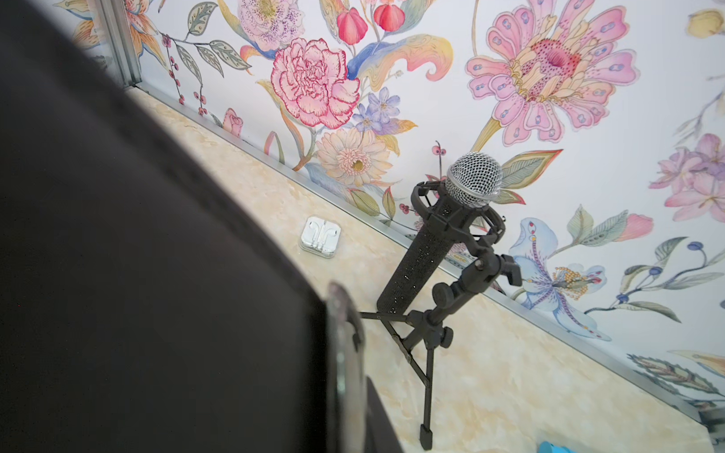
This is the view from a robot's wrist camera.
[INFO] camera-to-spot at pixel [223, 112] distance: 566mm.
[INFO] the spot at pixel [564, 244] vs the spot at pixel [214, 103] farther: The spot at pixel [214, 103].
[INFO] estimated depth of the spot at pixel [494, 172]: 292mm.
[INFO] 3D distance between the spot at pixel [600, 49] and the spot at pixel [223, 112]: 567mm.
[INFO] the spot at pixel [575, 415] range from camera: 428mm.
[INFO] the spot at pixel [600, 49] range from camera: 327mm.
